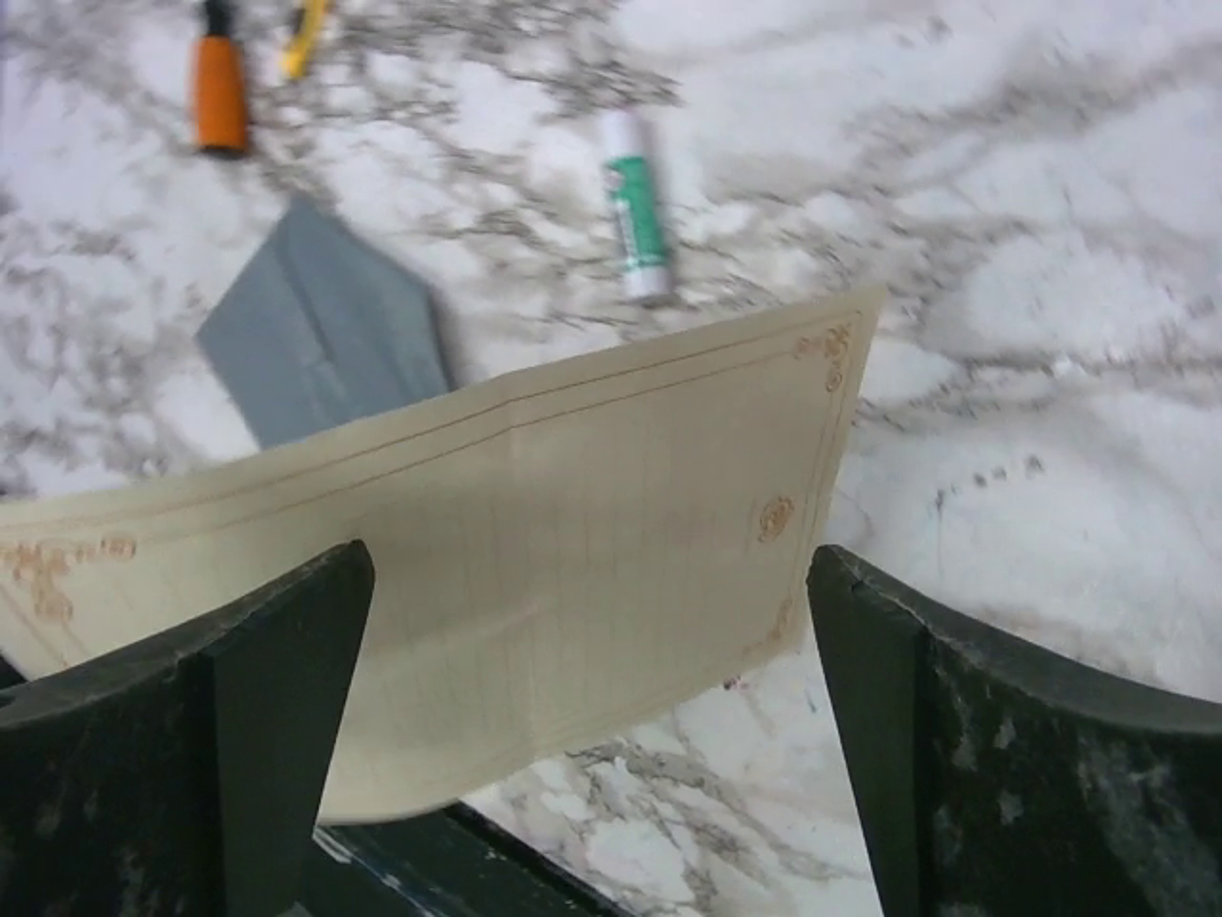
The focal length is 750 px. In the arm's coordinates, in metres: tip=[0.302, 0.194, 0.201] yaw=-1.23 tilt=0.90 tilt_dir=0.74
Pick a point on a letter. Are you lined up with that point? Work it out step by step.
Letter: at (518, 554)
Going straight down, the gripper lands at: (676, 529)
Offset right in the picture ≈ -0.027 m
Offset up in the picture ≈ -0.003 m
Picture right, in the arm's axes = (cos(yaw), sin(yaw)) = (cos(-1.23), sin(-1.23)) = (0.334, -0.942)
Picture up, in the arm's axes = (-sin(yaw), cos(yaw)) = (0.942, 0.334)
Move = offset right × picture right + offset up × picture up = -0.027 × (0.334, -0.942) + (-0.003) × (0.942, 0.334) = (-0.012, 0.024) m
Goal = tip + move = (0.302, 0.194) + (-0.012, 0.024) = (0.290, 0.218) m
Distance to move = √((-0.012)² + 0.024²) = 0.027 m
Lined up (within 0.02 m)? 0.027 ≥ 0.02, so no
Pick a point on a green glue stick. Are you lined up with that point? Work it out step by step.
Green glue stick: at (631, 201)
Going straight down, the gripper lands at: (676, 529)
Offset right in the picture ≈ -0.068 m
Offset up in the picture ≈ 0.122 m
Picture right, in the arm's axes = (cos(yaw), sin(yaw)) = (cos(-1.23), sin(-1.23)) = (0.334, -0.942)
Picture up, in the arm's axes = (-sin(yaw), cos(yaw)) = (0.942, 0.334)
Move = offset right × picture right + offset up × picture up = -0.068 × (0.334, -0.942) + 0.122 × (0.942, 0.334) = (0.092, 0.105) m
Goal = tip + move = (0.302, 0.194) + (0.092, 0.105) = (0.394, 0.299) m
Distance to move = √(0.092² + 0.105²) = 0.140 m
Lined up (within 0.02 m)? 0.140 ≥ 0.02, so no
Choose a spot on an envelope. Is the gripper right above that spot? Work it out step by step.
Envelope: at (325, 325)
Going straight down, the gripper lands at: (676, 529)
Offset right in the picture ≈ -0.271 m
Offset up in the picture ≈ 0.085 m
Picture right, in the arm's axes = (cos(yaw), sin(yaw)) = (cos(-1.23), sin(-1.23)) = (0.334, -0.942)
Picture up, in the arm's axes = (-sin(yaw), cos(yaw)) = (0.942, 0.334)
Move = offset right × picture right + offset up × picture up = -0.271 × (0.334, -0.942) + 0.085 × (0.942, 0.334) = (-0.010, 0.284) m
Goal = tip + move = (0.302, 0.194) + (-0.010, 0.284) = (0.292, 0.478) m
Distance to move = √((-0.010)² + 0.284²) = 0.284 m
Lined up (within 0.02 m)? 0.284 ≥ 0.02, so no
